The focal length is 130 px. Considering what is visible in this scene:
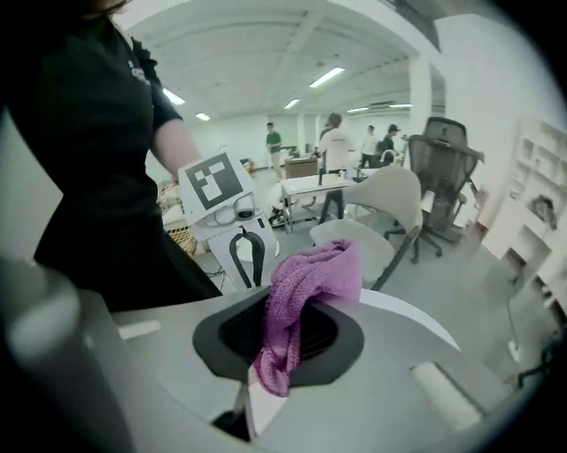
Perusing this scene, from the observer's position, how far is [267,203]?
2698mm

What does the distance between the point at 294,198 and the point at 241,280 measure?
109.6cm

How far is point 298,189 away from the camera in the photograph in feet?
3.99

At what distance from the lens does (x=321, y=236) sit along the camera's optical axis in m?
0.69

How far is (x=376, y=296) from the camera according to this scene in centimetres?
22.1

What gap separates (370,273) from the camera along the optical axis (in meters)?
0.49

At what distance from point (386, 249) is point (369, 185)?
37.1cm

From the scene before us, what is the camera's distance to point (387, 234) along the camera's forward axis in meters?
1.23

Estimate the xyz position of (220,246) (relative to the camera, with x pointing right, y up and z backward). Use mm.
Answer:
(-86, -34, -167)

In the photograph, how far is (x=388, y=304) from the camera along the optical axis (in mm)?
200

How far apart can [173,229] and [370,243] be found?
4.964 feet

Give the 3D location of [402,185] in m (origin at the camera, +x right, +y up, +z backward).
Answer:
(0.604, 0.184, -0.543)

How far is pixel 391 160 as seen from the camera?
1459 mm

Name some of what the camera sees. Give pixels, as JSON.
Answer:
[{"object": "cloth", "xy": [310, 282]}]

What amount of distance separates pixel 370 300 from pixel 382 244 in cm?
53.6
